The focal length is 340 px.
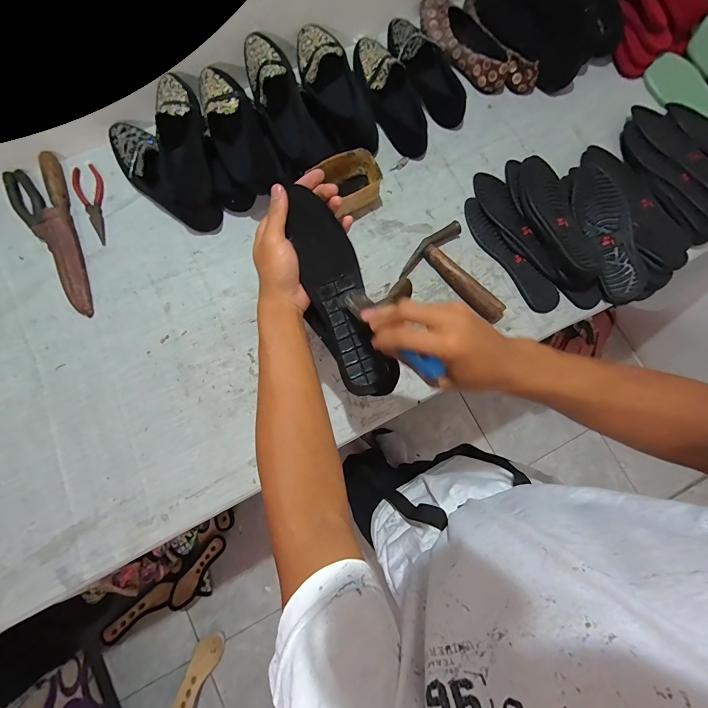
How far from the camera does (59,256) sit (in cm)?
57.5

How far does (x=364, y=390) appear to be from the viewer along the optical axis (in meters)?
0.403

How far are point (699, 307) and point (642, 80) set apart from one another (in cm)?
80.1

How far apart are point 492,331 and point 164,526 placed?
20.92 inches

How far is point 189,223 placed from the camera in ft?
1.927

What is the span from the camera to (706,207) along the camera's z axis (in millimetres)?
581

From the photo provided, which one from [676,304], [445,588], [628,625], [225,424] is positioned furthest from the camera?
[676,304]

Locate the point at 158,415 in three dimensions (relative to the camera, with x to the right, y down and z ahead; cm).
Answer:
(-31.3, 9.9, 54.0)

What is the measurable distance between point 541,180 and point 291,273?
53.5 cm

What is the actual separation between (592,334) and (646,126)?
33.56 inches

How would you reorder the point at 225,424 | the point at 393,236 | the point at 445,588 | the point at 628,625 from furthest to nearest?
the point at 393,236 > the point at 225,424 > the point at 445,588 > the point at 628,625

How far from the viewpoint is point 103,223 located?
1.963 feet

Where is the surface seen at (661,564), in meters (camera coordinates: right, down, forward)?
(0.188, 0.128, 0.205)

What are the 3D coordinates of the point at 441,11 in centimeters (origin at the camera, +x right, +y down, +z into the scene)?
(17.3, -67.8, 66.7)

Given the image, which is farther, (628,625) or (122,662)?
(122,662)

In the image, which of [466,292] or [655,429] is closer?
[655,429]

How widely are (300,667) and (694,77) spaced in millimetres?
1120

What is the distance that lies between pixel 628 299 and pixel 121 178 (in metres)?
0.919

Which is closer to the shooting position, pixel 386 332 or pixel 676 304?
pixel 386 332

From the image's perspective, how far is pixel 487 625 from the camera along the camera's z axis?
222mm

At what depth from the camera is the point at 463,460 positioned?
22.98 inches

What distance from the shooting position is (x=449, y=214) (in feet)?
2.030

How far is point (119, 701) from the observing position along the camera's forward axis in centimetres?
113.9
